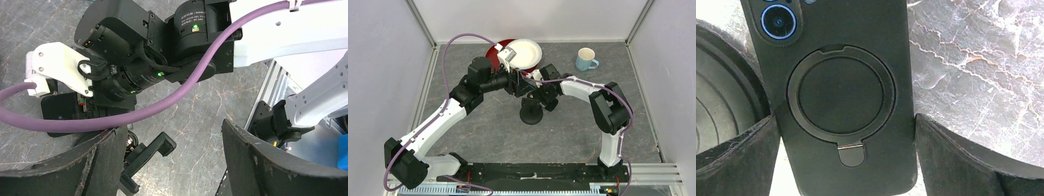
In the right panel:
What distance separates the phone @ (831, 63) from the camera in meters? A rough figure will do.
Around 0.13 m.
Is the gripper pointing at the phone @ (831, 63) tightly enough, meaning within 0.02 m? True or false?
False.
